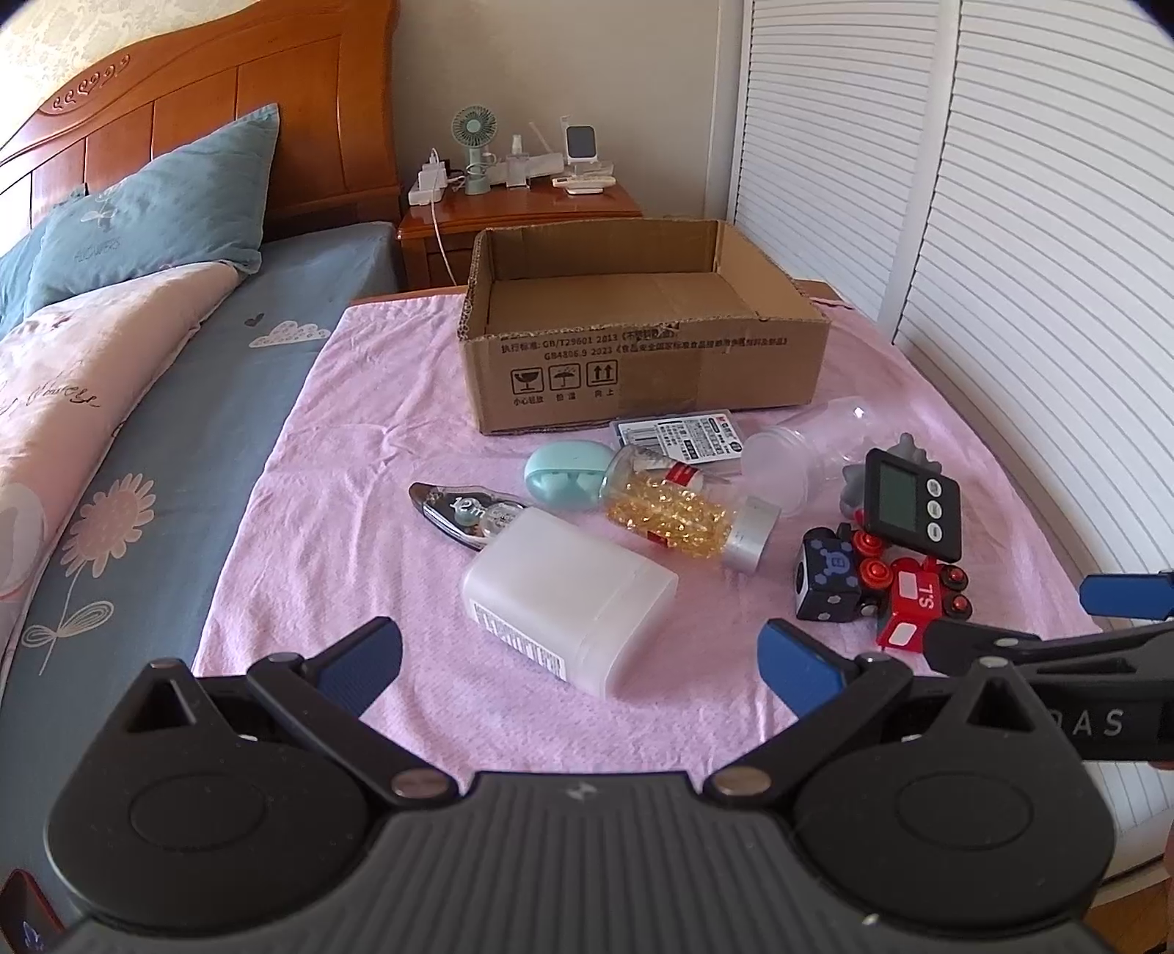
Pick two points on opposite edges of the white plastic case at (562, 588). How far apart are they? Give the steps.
Real size ≈ 6.3 cm
Edges: (528, 658), (589, 535)
Size in the image = √((589 - 528)² + (658 - 535)²) = 137 px
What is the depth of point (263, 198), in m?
0.854
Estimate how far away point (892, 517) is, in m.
0.256
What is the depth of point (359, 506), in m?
0.327
